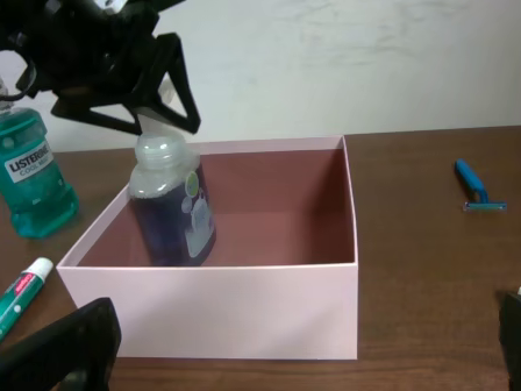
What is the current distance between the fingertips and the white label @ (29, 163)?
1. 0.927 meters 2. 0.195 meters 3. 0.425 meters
3.
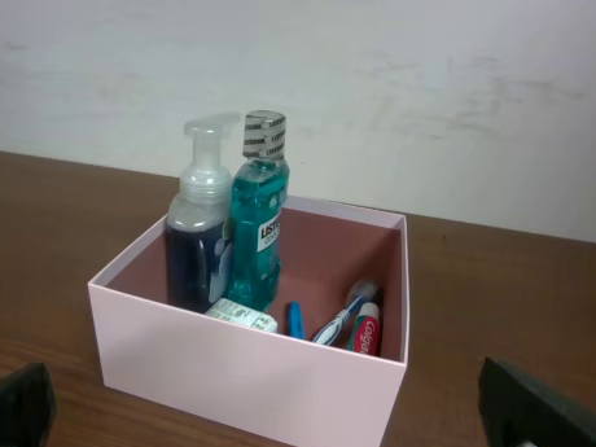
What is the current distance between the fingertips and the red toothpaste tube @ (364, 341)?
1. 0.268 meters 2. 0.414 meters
1.
